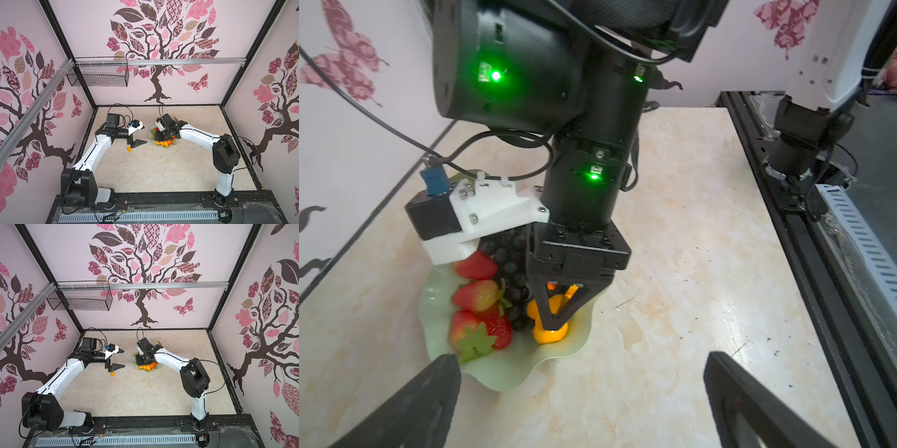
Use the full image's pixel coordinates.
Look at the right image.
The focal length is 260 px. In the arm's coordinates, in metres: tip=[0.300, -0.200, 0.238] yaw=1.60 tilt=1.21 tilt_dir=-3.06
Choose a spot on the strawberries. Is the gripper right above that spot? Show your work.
Strawberries: at (477, 295)
Where the gripper would land: (606, 437)
Error right in the image ≈ -0.136 m
Error up in the image ≈ 0.119 m
Image right, in the arm's axes = (cos(yaw), sin(yaw)) = (cos(1.60), sin(1.60)) = (-0.029, 1.000)
Image up, in the arm's axes = (-sin(yaw), cos(yaw)) = (-1.000, -0.029)
Move = error right * image right + error up * image up = -0.136 * (-0.029, 1.000) + 0.119 * (-1.000, -0.029) = (-0.115, -0.139) m
Goal = tip + move = (0.300, -0.200) + (-0.115, -0.139) = (0.185, -0.339) m
Distance to move = sqrt((-0.115)^2 + (-0.139)^2) = 0.180 m
Lined up (within 0.02 m)? 0.180 >= 0.02, so no
